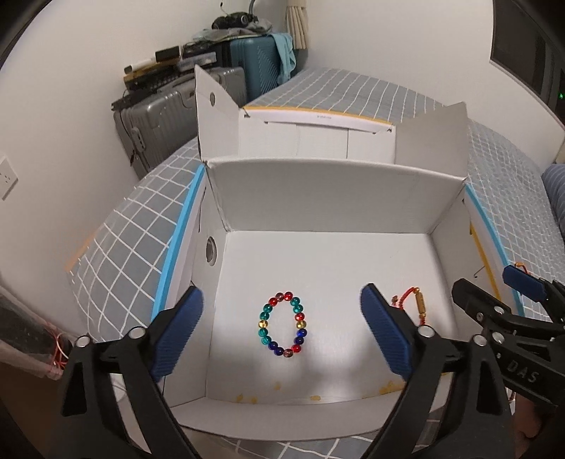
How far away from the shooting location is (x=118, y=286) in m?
0.24

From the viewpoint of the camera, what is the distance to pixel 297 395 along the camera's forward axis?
0.585ft

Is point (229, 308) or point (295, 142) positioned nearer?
point (229, 308)

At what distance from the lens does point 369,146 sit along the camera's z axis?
1.340ft

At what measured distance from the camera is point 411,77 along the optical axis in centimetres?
71.7

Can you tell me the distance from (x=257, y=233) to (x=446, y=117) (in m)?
0.35

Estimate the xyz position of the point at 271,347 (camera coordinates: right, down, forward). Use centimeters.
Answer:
(-1.0, 12.0, 20.4)

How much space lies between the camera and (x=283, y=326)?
0.22 m

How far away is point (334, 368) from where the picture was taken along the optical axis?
194 millimetres

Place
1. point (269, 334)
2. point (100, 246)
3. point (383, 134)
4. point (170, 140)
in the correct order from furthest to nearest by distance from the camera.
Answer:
1. point (170, 140)
2. point (383, 134)
3. point (100, 246)
4. point (269, 334)

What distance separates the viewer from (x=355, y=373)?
0.19 m

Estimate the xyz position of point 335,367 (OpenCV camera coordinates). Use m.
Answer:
(0.058, 0.145, 0.195)

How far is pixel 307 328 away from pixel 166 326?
0.18 metres

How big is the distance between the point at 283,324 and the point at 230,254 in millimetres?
113

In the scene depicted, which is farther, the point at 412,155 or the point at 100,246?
the point at 412,155

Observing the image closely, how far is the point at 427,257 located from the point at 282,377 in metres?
0.26

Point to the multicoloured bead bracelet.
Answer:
[281, 325]

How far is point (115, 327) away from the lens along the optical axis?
207 millimetres
